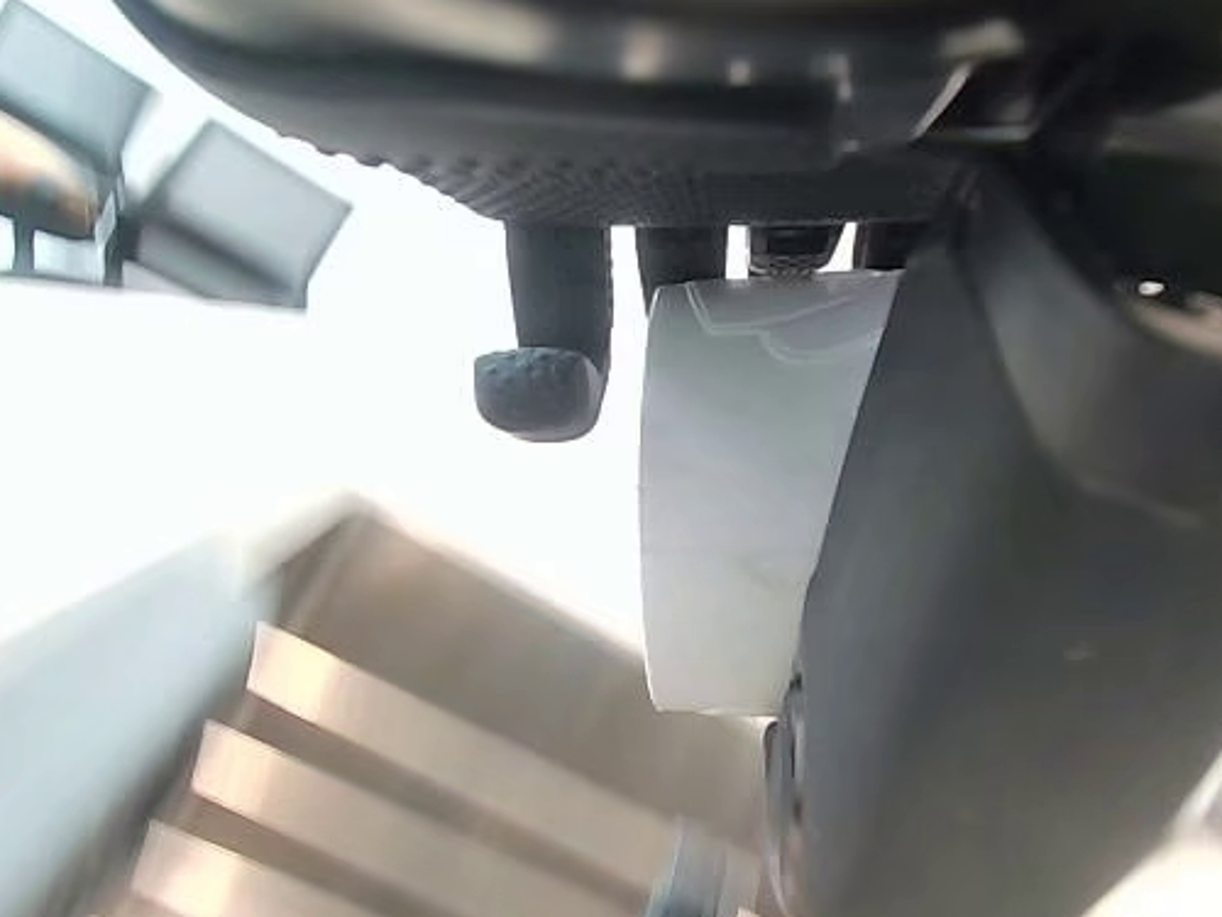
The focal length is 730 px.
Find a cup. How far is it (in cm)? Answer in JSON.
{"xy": [746, 480], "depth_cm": 9.4}
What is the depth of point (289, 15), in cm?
4.7
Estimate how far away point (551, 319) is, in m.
0.118
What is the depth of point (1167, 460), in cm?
4.8
